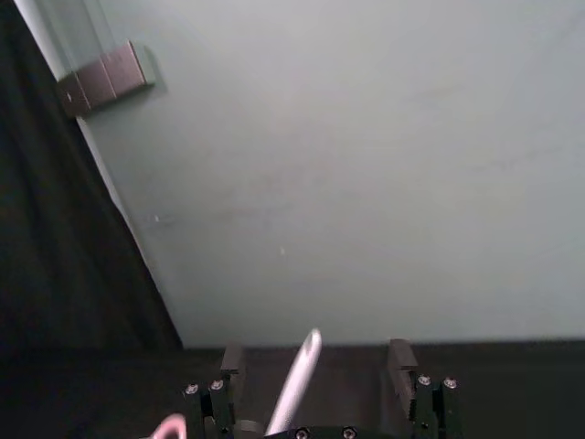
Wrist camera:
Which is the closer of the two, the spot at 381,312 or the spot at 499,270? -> the spot at 499,270
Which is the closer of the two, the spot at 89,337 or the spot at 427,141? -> the spot at 427,141
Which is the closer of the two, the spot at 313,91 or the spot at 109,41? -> the spot at 313,91
